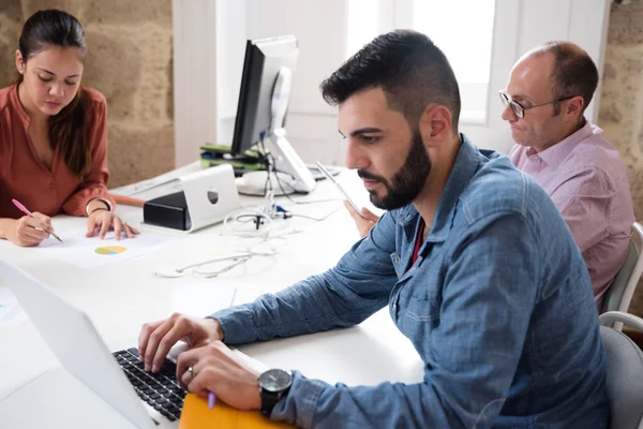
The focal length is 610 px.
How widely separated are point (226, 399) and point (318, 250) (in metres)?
0.91

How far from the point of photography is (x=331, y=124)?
3441 millimetres

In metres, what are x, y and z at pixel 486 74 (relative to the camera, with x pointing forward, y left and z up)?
(3.24, -0.87, 0.74)

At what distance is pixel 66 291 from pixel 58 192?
0.79m

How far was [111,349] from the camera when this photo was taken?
1.13 metres

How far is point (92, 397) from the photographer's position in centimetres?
97

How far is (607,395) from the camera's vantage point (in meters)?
1.01

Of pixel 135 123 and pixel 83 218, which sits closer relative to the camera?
pixel 83 218

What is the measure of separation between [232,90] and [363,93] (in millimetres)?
2705

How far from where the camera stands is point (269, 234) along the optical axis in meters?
1.92

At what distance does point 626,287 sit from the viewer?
1479 millimetres

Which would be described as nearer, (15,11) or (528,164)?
(528,164)

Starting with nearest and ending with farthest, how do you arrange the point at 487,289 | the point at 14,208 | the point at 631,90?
the point at 487,289 < the point at 14,208 < the point at 631,90

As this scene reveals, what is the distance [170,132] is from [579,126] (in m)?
2.31

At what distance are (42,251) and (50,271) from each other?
19 cm

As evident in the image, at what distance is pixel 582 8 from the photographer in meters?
2.68

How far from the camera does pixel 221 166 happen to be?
2.10m

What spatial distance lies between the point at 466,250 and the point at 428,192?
0.22m

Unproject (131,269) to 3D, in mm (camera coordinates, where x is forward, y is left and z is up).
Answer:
(1569, 488, -142)

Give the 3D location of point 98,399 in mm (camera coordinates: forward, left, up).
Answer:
(964, 352, -292)

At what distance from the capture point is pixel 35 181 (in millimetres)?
2039

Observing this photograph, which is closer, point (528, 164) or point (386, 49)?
point (386, 49)

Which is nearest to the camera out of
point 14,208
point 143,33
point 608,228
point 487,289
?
point 487,289
